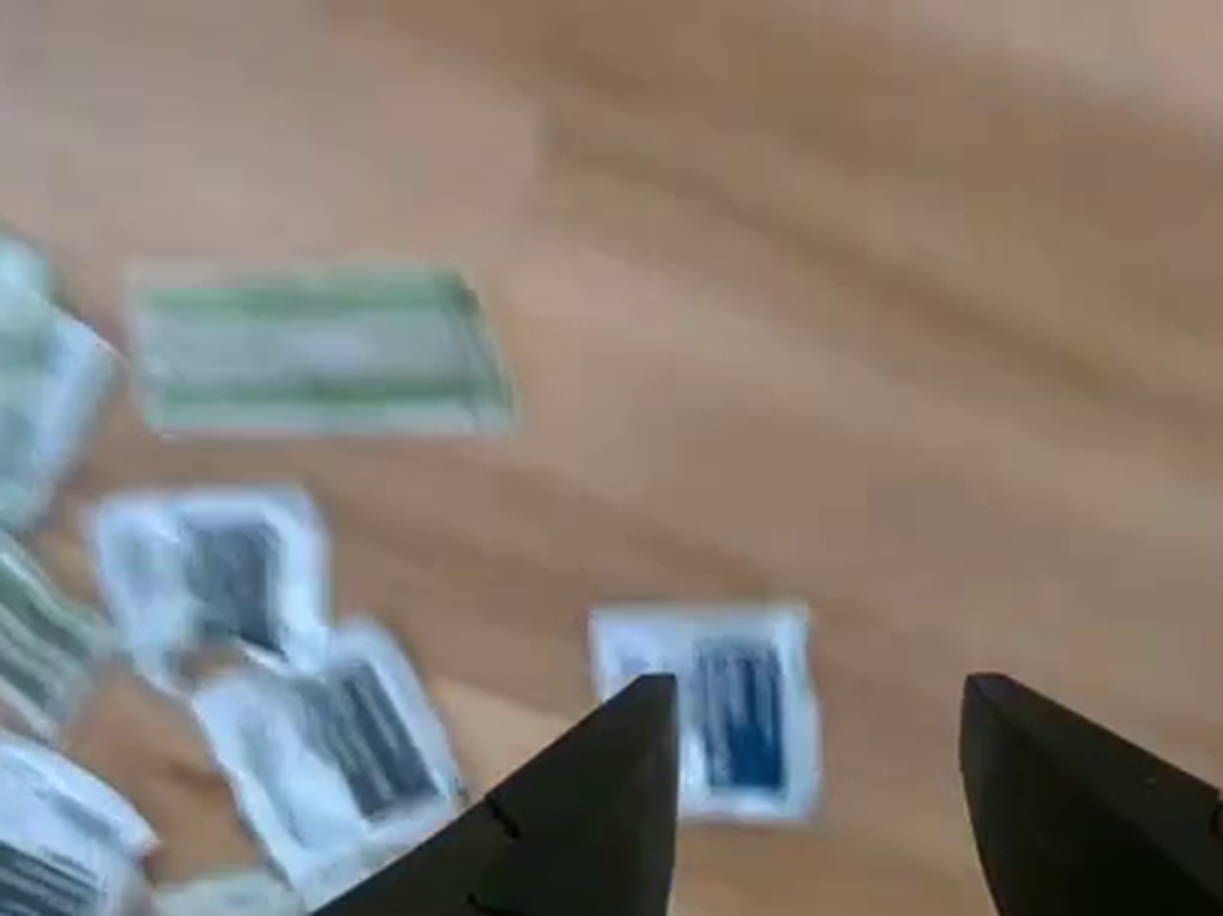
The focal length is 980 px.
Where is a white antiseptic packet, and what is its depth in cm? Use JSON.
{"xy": [323, 736], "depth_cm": 22.7}
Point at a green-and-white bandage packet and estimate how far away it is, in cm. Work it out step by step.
Pixel: (332, 348)
Opposite edges: (322, 269), (322, 432)
Size in pixels = 432 - 269 = 163 px
Actual size ≈ 3.5 cm
Depth = focal length × actual size / size in pixels = 980 × 3.5 / 163 = 21.0 cm
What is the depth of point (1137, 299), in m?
0.195
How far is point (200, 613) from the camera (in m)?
0.224
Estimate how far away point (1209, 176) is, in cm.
18.9
